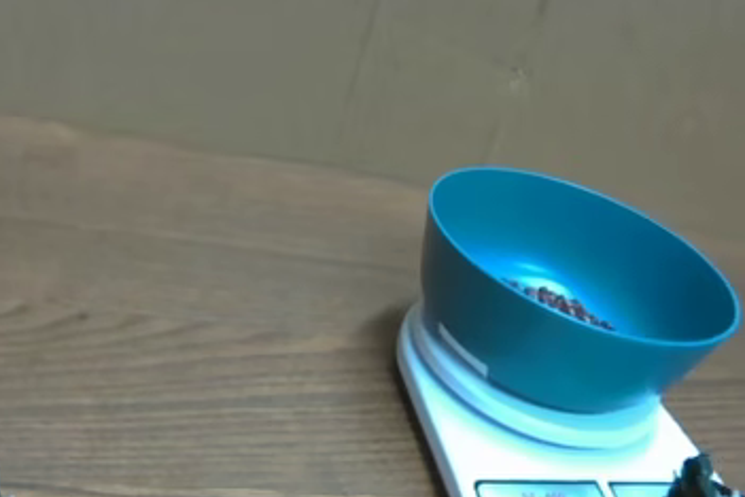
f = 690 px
- is the blue bowl seen at <521, 228> over 6.7 centimeters wide
= Yes.
- Tell me how far into the scene the white scale seen at <559, 483> sits, measured from the camera. Give it in cm.
= 32.4
- Compute the depth of the blue bowl seen at <521, 228> in camera coordinates. Give it in cm.
= 44.1
